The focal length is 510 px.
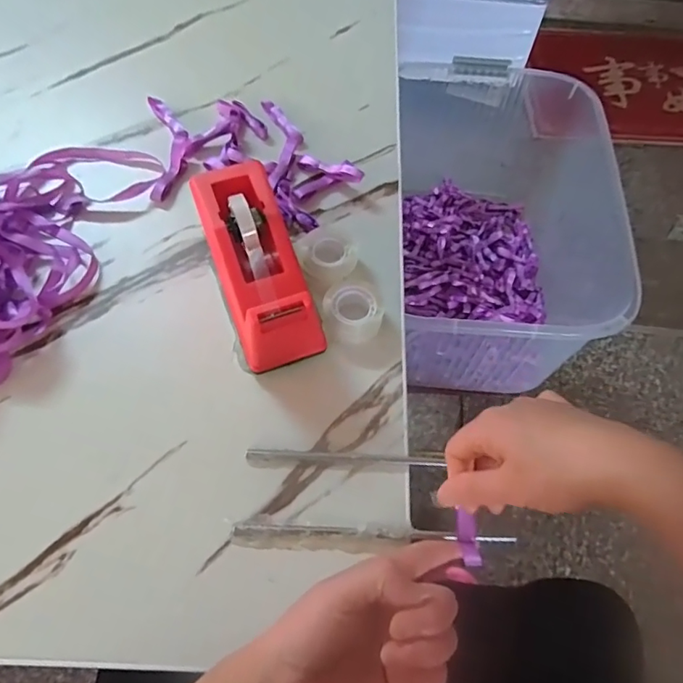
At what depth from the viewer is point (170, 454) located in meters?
0.358

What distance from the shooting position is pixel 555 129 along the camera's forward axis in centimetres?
151.3

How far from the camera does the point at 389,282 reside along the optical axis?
436 mm

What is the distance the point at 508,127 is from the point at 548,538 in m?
1.199

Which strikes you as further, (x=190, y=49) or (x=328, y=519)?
(x=190, y=49)

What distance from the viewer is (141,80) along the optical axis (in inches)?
21.13

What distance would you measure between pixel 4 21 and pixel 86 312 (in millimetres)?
467

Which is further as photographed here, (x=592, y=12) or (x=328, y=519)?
(x=592, y=12)

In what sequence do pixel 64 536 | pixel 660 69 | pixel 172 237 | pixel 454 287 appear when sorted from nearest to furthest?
pixel 64 536 < pixel 172 237 < pixel 454 287 < pixel 660 69

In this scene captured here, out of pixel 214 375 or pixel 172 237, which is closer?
pixel 214 375

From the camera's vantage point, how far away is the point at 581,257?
962 mm

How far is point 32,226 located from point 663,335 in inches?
54.76

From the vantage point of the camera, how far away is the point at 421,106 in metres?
1.593

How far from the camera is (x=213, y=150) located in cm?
49.5

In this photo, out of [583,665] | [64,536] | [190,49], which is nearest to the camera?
[64,536]

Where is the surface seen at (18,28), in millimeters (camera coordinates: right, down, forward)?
(-388, -375, 615)

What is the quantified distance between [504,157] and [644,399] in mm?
857

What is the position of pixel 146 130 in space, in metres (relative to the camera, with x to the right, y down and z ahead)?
(-0.194, -0.209, 0.510)

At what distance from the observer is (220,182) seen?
1.275ft

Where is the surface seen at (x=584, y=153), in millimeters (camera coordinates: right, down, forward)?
(441, -341, 930)

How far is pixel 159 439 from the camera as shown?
0.361 meters

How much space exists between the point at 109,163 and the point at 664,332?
1.336m

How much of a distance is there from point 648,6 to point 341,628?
97.50 inches
